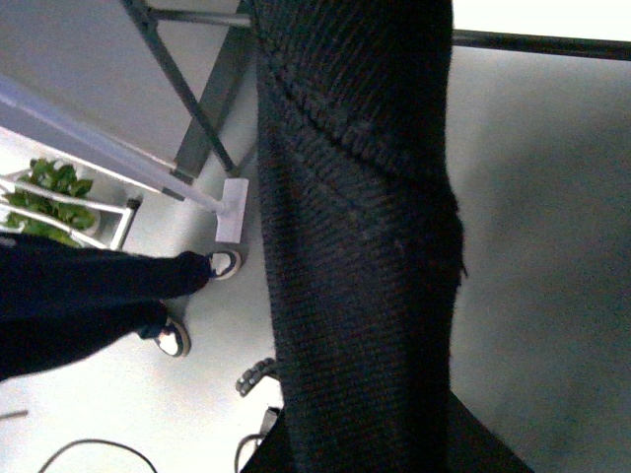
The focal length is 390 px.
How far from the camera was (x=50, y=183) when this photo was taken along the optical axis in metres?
1.338

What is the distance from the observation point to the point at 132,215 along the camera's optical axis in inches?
57.07

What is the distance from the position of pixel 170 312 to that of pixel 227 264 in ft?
0.939

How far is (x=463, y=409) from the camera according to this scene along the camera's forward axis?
0.235 feet

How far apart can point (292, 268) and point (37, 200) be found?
62.40 inches

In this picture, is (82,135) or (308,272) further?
(82,135)

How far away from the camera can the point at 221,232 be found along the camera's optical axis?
1288mm

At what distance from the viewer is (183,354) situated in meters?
1.290

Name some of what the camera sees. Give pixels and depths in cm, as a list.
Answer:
- plant shelf (52, 195): 132.3 cm

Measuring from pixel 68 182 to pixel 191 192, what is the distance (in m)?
0.546

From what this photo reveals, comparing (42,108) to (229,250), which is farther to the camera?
(229,250)

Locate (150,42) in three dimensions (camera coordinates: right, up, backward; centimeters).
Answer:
(-38.5, 46.3, -90.6)

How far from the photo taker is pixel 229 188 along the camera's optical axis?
4.271 ft

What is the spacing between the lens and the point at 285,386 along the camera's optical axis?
69mm

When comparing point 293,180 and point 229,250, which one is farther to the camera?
point 229,250

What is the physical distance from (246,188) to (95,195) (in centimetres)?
62.9

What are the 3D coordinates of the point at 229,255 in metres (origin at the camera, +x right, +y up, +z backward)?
(-0.280, -0.046, -1.275)

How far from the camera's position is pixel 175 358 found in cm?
130.7
